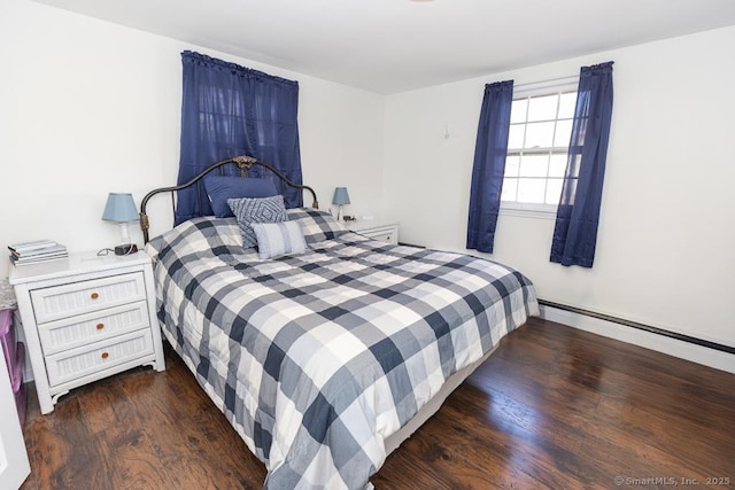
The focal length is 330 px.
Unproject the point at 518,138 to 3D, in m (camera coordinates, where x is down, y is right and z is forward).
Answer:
(-1.02, 1.45, 3.19)

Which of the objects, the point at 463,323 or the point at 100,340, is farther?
the point at 100,340

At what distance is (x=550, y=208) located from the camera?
304 centimetres

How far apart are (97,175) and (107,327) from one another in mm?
1050

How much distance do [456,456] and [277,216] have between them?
198cm

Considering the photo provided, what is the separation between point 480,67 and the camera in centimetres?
304

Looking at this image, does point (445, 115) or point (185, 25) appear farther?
point (445, 115)

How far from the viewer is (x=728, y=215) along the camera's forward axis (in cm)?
227

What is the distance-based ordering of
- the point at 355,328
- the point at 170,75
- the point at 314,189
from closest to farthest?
1. the point at 355,328
2. the point at 170,75
3. the point at 314,189

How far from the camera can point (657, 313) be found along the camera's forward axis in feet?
8.56

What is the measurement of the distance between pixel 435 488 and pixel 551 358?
4.91 feet

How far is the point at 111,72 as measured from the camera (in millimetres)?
2252

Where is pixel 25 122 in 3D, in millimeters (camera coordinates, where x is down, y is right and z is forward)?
(-734, -2040, 1987)

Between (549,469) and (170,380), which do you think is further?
(170,380)

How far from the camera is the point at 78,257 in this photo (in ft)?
6.92

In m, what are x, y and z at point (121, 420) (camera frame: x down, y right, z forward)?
(0.93, -1.31, 1.77)

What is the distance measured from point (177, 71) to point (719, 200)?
13.2 feet

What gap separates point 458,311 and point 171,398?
1717 millimetres

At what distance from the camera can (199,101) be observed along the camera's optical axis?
8.54 ft

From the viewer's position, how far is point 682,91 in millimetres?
2354

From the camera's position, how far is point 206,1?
192 cm

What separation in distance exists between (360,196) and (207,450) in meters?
3.04

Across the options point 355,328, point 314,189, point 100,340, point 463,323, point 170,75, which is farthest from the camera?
point 314,189
